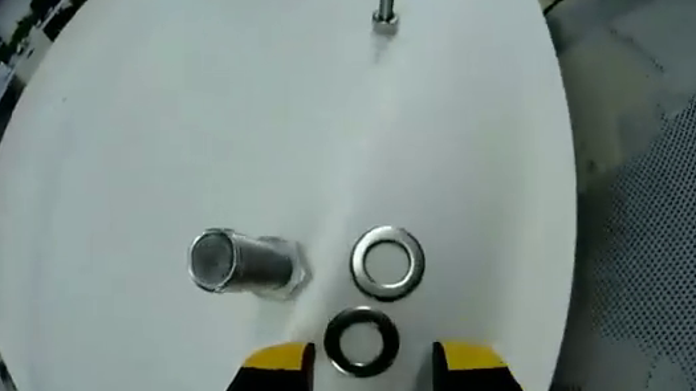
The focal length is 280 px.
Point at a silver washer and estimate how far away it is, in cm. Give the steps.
Position in the image: (397, 290)
Edges: (387, 225), (387, 300)
Size in the image = 300 - 225 = 75 px
Physical size ≈ 3.8 cm
Distance = focal length · physical size / size in the image = 280 · 3.8 / 75 = 14.2 cm
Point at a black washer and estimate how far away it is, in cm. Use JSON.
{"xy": [358, 314], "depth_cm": 13.4}
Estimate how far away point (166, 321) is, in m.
0.131
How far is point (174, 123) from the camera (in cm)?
16.1
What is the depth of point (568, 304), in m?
0.136
